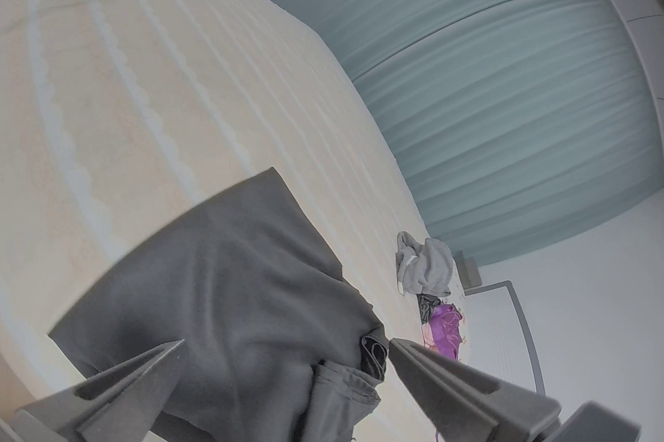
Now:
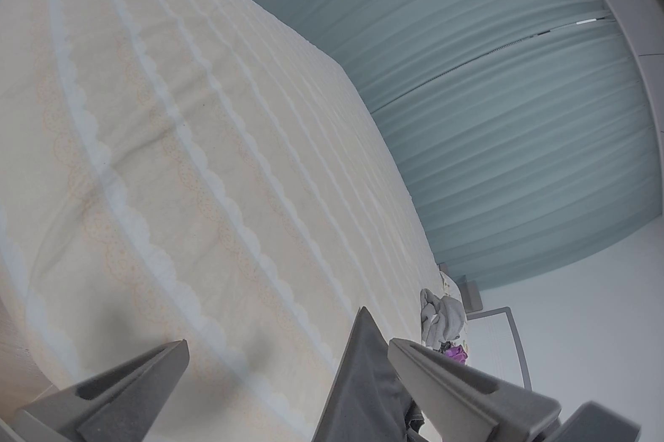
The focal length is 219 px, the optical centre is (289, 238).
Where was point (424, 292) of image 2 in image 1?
[402, 235]
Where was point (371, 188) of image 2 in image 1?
[325, 106]
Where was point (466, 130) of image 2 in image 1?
[454, 93]
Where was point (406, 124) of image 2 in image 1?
[392, 90]
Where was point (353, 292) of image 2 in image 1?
[259, 148]
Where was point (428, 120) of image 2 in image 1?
[414, 85]
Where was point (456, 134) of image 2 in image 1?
[444, 98]
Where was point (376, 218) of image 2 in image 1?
[326, 127]
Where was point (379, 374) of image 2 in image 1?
[294, 254]
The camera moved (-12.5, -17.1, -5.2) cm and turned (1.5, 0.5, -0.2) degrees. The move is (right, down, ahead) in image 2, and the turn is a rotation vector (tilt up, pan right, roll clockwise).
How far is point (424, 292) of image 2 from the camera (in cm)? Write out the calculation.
Match in image 1: (402, 235)
Lens distortion: too large to triangulate
Depth by eye ≈ 64.3 cm
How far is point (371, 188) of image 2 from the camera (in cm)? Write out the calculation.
Match in image 1: (325, 106)
Lens distortion: too large to triangulate
Depth by eye ≈ 52.4 cm
